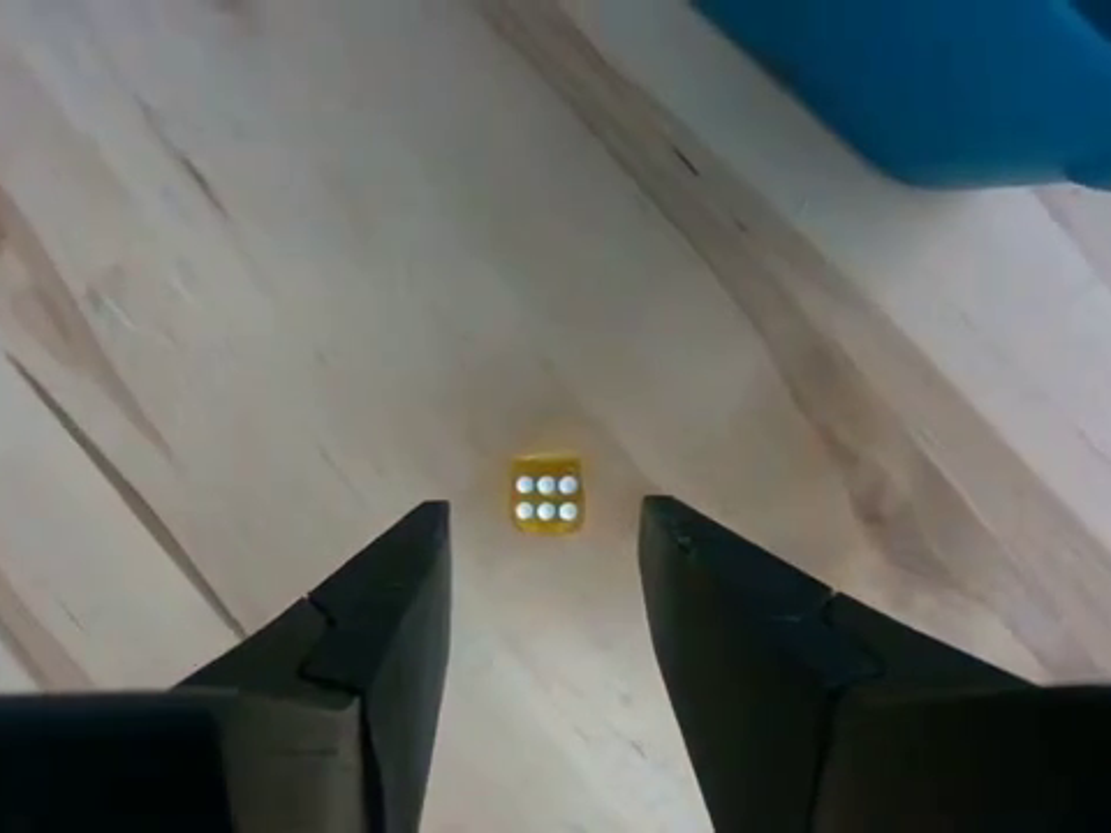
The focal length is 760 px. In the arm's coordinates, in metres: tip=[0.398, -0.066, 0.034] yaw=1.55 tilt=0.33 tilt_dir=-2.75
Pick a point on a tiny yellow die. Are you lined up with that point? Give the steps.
Tiny yellow die: pixel (547, 491)
Spot straight below the gripper: (569, 506)
Gap right in the picture ≈ -0.004 m
Gap up in the picture ≈ 0.003 m
Picture right, in the arm's axes = (cos(yaw), sin(yaw)) = (cos(1.55), sin(1.55)) = (0.021, 1.000)
Picture up, in the arm's axes = (-sin(yaw), cos(yaw)) = (-1.000, 0.021)
Move = gap right × picture right + gap up × picture up = -0.004 × (0.021, 1.000) + 0.003 × (-1.000, 0.021) = (-0.003, -0.004) m
Target = tip + move = (0.398, -0.066) + (-0.003, -0.004) = (0.395, -0.070) m
Distance to move = √((-0.003)² + (-0.004)²) = 0.005 m
Lined up (within 0.02 m)? 0.005 < 0.02, so yes
